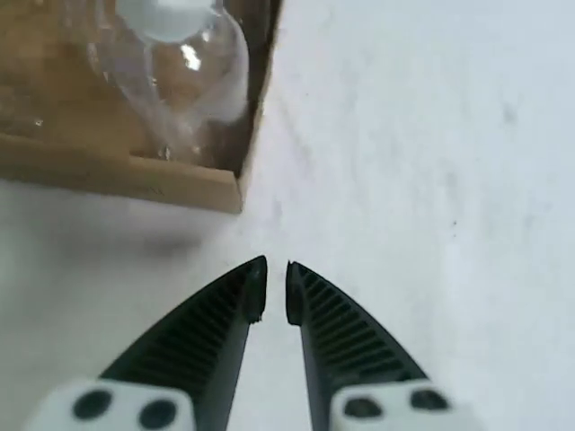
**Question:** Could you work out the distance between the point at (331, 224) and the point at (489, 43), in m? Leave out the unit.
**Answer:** 0.162

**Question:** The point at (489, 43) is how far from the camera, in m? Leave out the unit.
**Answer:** 0.265

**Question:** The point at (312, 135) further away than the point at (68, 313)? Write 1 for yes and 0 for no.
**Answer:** 1

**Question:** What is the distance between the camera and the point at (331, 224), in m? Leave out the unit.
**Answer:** 0.230

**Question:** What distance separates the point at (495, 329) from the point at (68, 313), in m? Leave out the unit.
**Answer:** 0.225

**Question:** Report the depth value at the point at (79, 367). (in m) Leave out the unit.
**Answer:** 0.200

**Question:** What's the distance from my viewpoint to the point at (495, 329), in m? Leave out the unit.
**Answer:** 0.223

